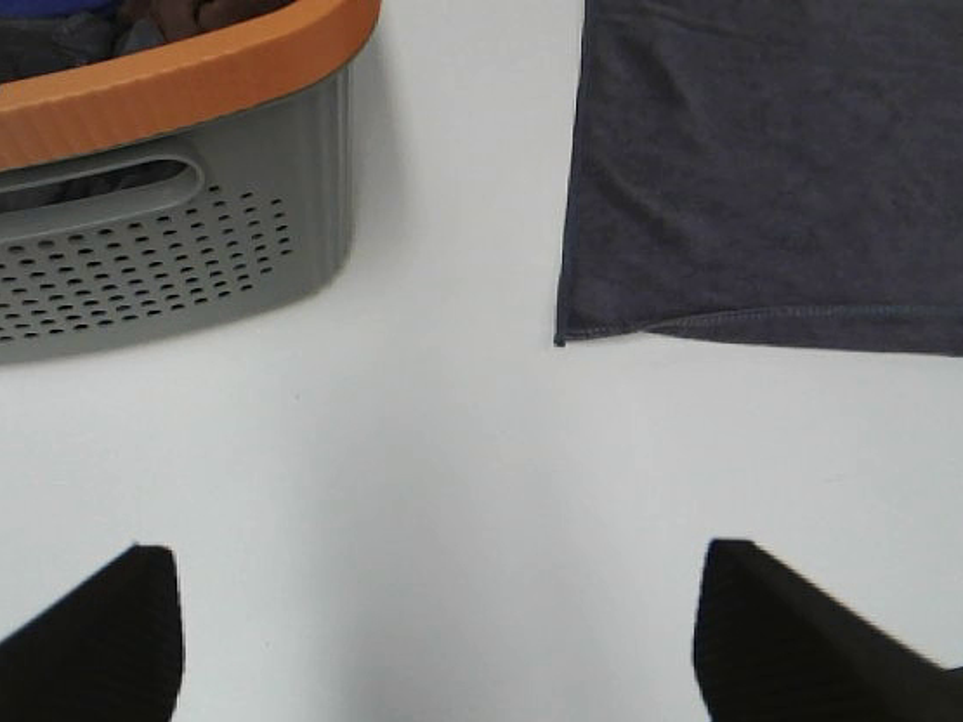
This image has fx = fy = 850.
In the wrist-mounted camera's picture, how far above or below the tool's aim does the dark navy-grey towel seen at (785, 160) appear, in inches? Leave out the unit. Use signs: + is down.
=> -0.6
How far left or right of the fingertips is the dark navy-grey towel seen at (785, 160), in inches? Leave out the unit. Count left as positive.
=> -7.7
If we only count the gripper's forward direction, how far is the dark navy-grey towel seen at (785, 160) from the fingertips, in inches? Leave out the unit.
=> 15.0
